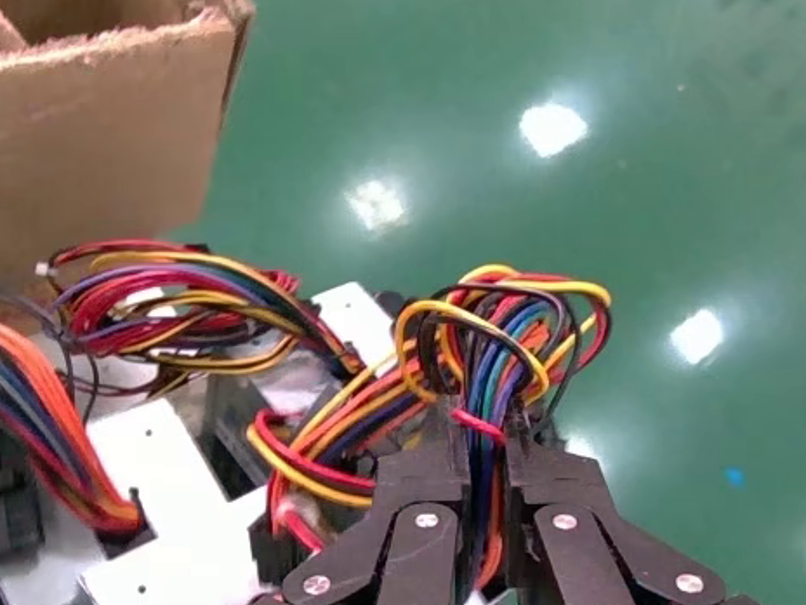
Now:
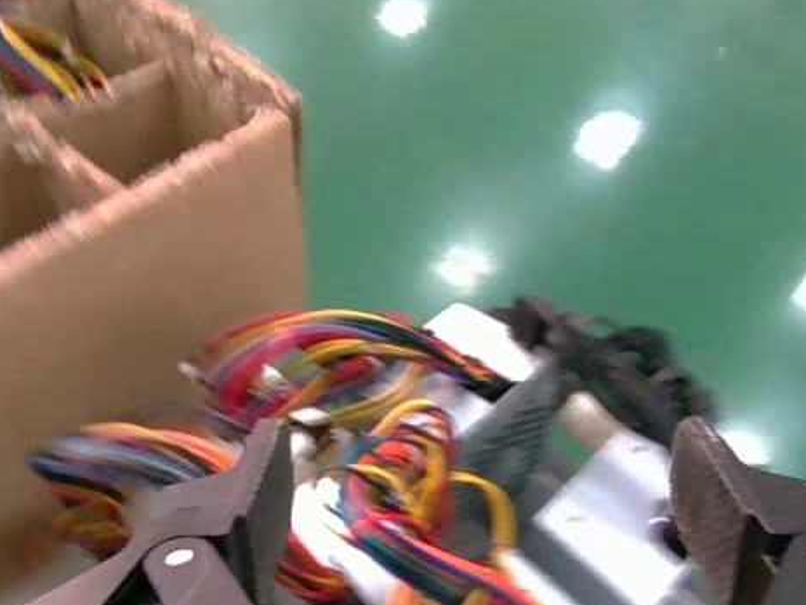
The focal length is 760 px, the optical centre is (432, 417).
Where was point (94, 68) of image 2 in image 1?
out of view
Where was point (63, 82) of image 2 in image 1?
out of view
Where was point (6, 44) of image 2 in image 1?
out of view
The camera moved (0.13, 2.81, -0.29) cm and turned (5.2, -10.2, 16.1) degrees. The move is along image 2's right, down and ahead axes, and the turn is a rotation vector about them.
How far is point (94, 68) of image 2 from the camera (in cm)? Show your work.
In image 1: out of view, so can't triangulate
Depth by eye ≈ 43.5 cm
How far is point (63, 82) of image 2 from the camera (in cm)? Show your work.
In image 1: out of view, so can't triangulate
Depth by eye ≈ 39.8 cm
